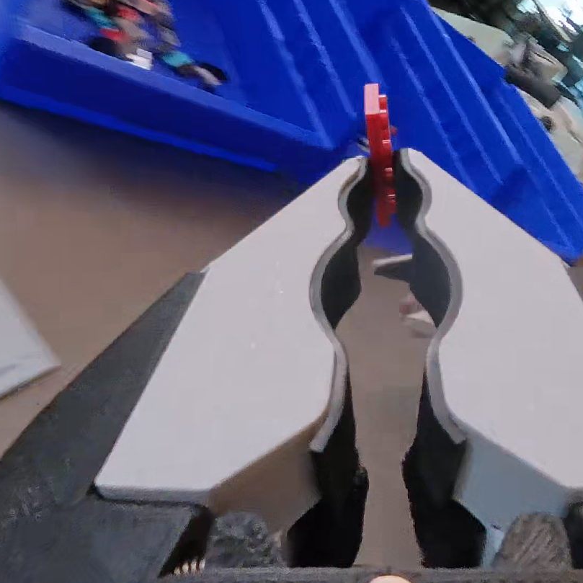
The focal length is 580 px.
Prompt: Depth to pixel (209,211), please.
Response: 0.355 meters, roughly.

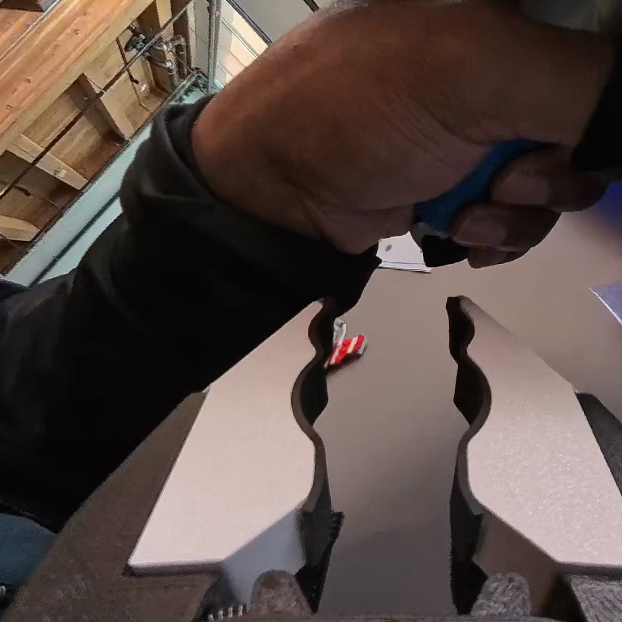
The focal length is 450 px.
Prompt: Depth to pixel (429,417), please.
Response: 0.244 meters, roughly.

